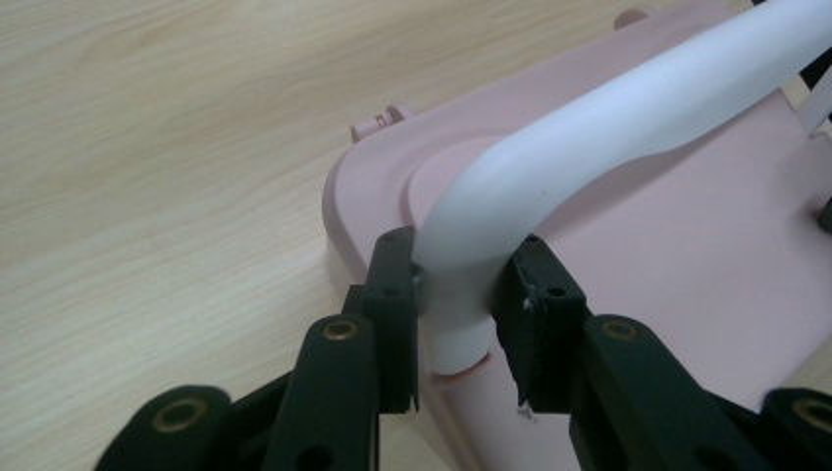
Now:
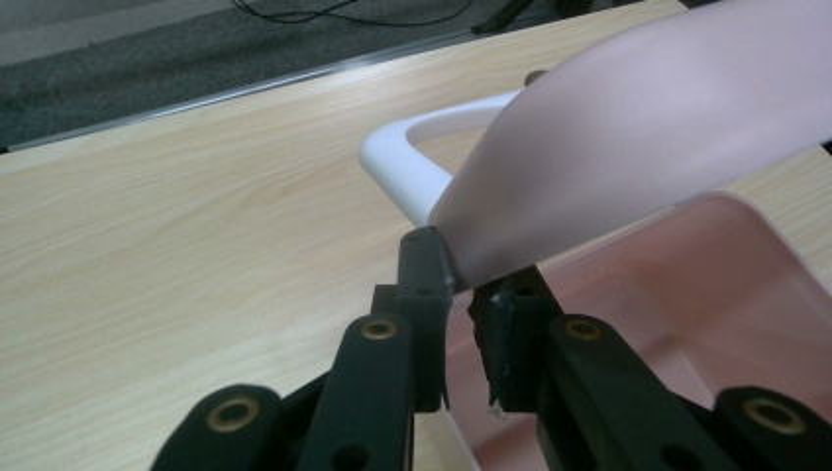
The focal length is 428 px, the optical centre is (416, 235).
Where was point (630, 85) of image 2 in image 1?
moved
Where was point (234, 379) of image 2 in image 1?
[104, 272]
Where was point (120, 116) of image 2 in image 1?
out of view
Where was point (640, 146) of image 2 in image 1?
moved
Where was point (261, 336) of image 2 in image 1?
[133, 221]
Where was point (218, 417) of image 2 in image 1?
on the gripper
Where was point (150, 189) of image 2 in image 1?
out of view
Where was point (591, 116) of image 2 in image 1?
moved
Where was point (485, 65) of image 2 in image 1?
out of view
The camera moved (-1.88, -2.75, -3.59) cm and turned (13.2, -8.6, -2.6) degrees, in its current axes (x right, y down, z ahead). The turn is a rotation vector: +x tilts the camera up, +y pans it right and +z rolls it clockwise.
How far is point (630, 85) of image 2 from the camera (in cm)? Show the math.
Same point in image 1: it moved, so can't triangulate
Depth: about 6.2 cm
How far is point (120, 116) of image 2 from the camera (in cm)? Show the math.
Same point in image 1: out of view, so can't triangulate
Depth: about 110.8 cm
